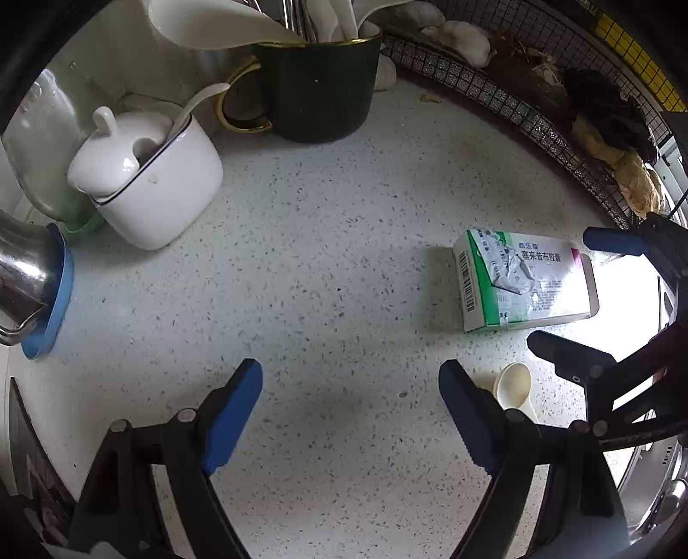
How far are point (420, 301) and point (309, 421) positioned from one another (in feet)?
0.300

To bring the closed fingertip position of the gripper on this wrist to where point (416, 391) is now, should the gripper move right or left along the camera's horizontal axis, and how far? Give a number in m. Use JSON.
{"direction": "right", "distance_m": 0.037}

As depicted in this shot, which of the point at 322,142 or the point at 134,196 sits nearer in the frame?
the point at 134,196

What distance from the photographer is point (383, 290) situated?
0.149 meters

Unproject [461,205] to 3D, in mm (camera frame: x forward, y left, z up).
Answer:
(170, -81, 61)

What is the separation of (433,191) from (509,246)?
0.221 ft

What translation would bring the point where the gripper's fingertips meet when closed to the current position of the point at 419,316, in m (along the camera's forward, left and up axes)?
(0.016, -0.041, 0.019)

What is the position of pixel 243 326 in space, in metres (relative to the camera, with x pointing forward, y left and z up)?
(0.139, 0.059, -0.021)

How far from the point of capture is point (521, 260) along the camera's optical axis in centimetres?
13.3

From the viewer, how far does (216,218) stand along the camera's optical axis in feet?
0.512

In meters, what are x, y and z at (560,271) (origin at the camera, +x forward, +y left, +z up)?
(0.134, -0.142, 0.012)

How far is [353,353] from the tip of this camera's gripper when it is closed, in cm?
0.8

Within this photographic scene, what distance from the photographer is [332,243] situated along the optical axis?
155 millimetres

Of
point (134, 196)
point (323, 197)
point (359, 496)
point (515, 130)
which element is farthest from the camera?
point (515, 130)

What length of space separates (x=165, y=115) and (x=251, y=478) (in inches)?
8.45

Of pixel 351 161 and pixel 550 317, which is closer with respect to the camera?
pixel 550 317

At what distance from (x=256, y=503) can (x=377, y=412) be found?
9.4 centimetres

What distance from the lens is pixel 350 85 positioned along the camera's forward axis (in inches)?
5.20

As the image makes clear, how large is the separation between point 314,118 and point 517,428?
0.201m

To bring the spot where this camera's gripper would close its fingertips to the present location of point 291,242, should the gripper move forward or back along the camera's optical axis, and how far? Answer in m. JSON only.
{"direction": "forward", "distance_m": 0.023}

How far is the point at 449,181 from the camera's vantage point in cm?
17.6

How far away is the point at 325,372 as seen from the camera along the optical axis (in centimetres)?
13.5

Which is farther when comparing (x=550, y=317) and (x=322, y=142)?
(x=322, y=142)

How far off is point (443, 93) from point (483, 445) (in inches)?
12.14

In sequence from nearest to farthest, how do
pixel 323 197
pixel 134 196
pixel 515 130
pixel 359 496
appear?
1. pixel 134 196
2. pixel 359 496
3. pixel 323 197
4. pixel 515 130

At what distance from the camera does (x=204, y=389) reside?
127mm

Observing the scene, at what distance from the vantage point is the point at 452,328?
14.5 cm
